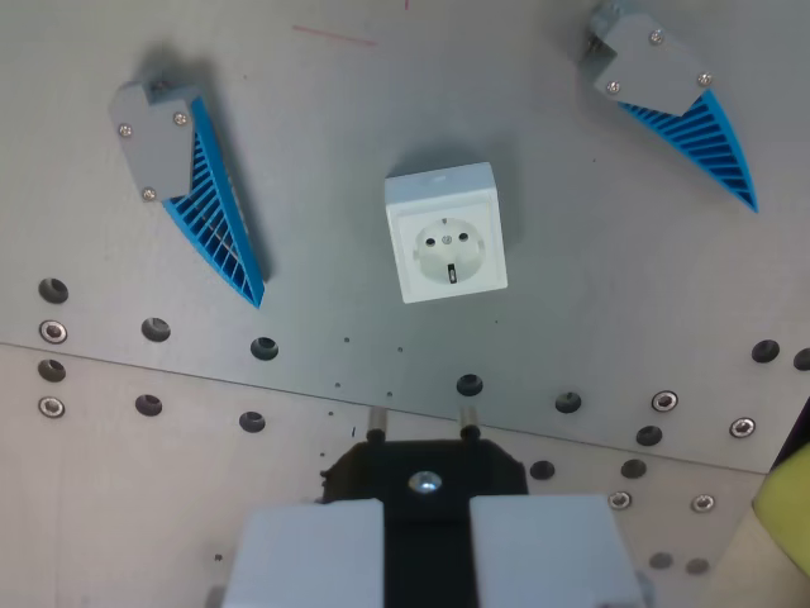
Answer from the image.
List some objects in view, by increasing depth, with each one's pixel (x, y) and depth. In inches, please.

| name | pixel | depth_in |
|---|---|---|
| white power socket | [444, 226] | 16.9 |
| yellow-green object | [782, 504] | 21.6 |

